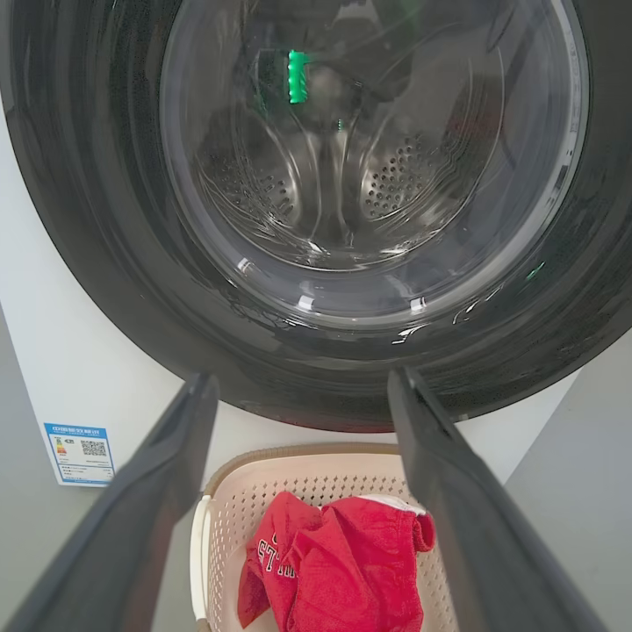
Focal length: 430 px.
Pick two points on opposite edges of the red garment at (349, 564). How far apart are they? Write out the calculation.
Actual size ≈ 16.4 cm
Endpoints: (247, 560), (416, 567)
Size in the image = √((416 − 247)² + (567 − 560)²) = 169 px
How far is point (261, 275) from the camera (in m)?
0.373
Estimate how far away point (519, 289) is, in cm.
35.4
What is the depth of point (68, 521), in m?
0.485
